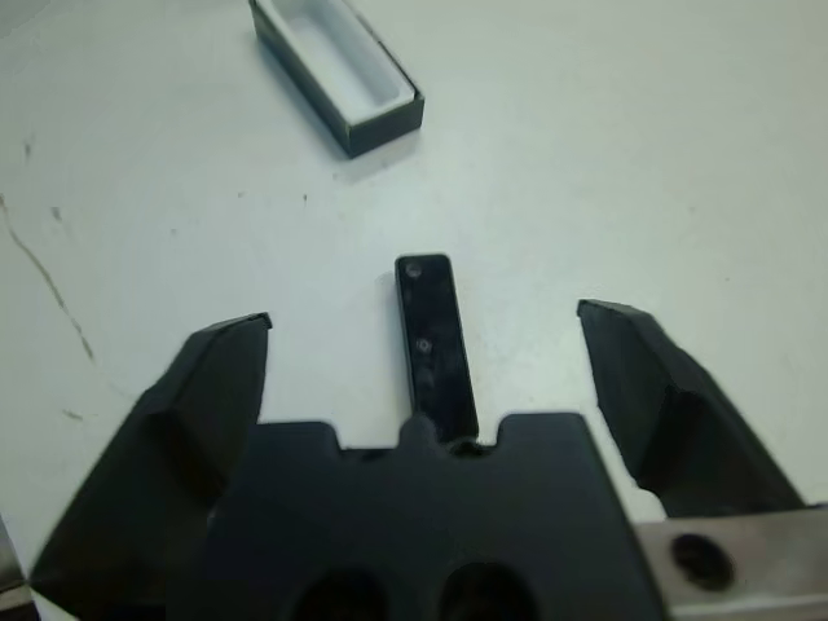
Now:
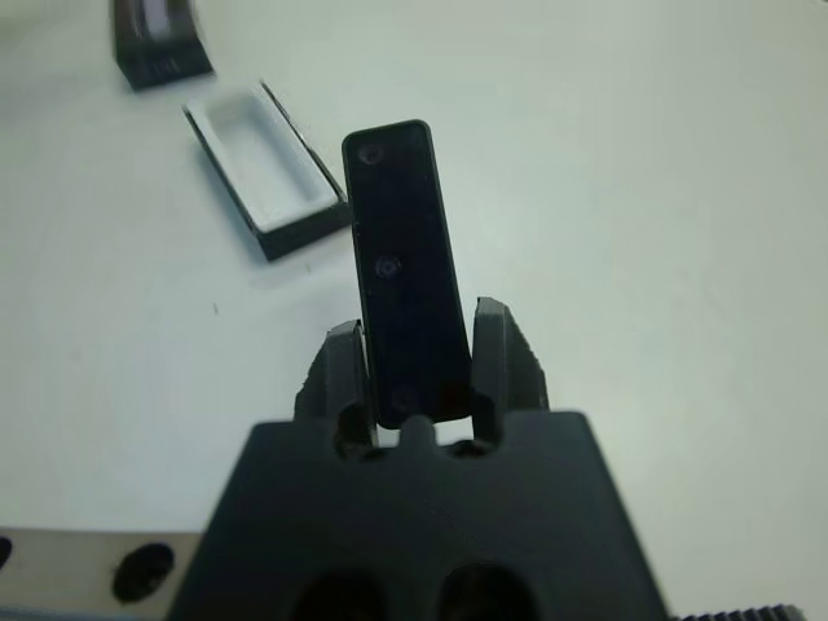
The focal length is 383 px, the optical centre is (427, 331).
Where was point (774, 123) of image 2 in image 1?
[777, 60]
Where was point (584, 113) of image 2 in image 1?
[621, 32]
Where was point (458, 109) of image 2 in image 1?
[507, 17]
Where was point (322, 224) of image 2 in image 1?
[396, 124]
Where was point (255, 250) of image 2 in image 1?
[333, 145]
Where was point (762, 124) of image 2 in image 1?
[768, 60]
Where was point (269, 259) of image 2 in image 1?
[350, 155]
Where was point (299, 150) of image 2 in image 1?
[370, 46]
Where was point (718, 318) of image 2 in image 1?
[726, 225]
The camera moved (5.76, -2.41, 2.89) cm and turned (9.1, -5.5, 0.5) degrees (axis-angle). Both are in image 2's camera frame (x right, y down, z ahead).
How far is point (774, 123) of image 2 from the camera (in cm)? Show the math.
Same point in image 1: (777, 60)
Lens distortion: too large to triangulate
Depth: about 25.8 cm
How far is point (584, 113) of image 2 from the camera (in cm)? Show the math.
Same point in image 1: (621, 32)
Lens distortion: small
Corrected for the turn = (621, 32) rotated by (-9.1, 5.5, -0.5) degrees = (644, 106)
Parallax in x = 644 - 584 = 60 px
Pixels from centre = 644 - 427 = 217 px
Depth = (focal length * move right - pixels from centre * move ahead) / parallax = (383 * 5.76 - 217 * 2.89) / 60 = (2206.08 - 627.13) / 60 = 1578.95 / 60 = 26.3 cm
